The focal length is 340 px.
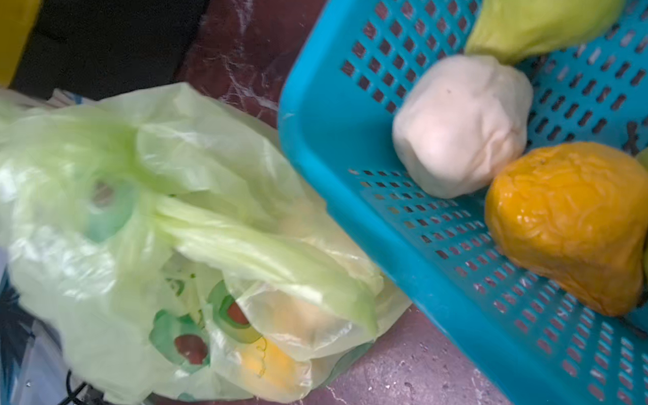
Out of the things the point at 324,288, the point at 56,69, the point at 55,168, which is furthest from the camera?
the point at 56,69

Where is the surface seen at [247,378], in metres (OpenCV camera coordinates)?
(-0.041, 0.091, 0.189)

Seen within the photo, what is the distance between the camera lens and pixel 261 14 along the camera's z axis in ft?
1.271

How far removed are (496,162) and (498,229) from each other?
36 mm

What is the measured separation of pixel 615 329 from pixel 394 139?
0.498 feet

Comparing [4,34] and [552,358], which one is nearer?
[552,358]

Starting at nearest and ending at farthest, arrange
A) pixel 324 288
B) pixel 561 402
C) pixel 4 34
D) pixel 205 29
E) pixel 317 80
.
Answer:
pixel 561 402 < pixel 324 288 < pixel 317 80 < pixel 4 34 < pixel 205 29

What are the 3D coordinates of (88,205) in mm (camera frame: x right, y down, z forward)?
(-98, 3, 164)

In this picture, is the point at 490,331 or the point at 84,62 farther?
the point at 84,62

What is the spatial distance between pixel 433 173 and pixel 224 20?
0.339 m

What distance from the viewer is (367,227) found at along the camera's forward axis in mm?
152

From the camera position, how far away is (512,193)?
15.7 cm

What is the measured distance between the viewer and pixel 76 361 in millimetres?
184

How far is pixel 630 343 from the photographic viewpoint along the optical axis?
0.470 ft

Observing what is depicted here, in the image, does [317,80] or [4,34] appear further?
[4,34]

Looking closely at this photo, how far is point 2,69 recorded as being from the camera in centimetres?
36.1

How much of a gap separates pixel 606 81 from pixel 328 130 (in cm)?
16.6

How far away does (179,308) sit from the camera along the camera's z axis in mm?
179

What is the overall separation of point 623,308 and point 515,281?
0.185ft

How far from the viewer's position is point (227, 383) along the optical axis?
194 millimetres

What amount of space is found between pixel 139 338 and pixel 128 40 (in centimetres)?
33.6

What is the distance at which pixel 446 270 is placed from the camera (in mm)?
134

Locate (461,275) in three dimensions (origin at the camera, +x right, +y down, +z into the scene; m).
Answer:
(0.059, 0.029, 0.136)
